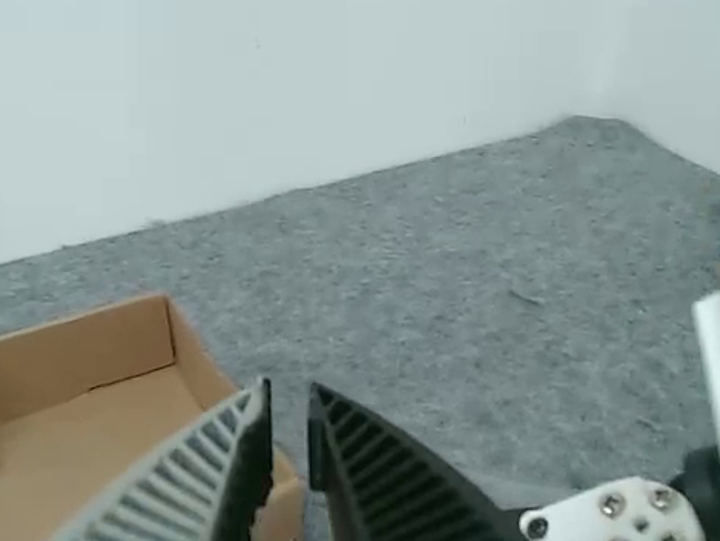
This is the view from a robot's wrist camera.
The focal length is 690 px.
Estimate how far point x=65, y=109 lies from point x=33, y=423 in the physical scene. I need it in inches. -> Roughly 9.1 inches.
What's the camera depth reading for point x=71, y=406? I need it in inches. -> 14.3 inches from the camera.
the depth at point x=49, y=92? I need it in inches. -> Its depth is about 18.4 inches.
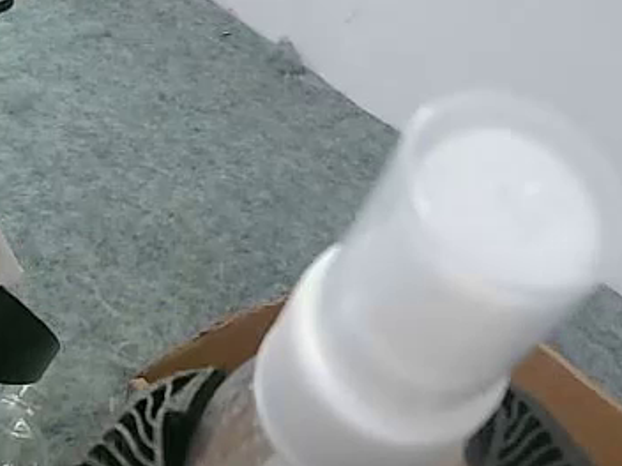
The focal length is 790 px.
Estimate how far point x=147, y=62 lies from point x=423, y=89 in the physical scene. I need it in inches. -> Roughly 7.3 inches.
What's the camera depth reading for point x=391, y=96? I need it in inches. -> 21.6 inches from the camera.
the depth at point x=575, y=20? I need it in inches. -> Its depth is about 17.5 inches.
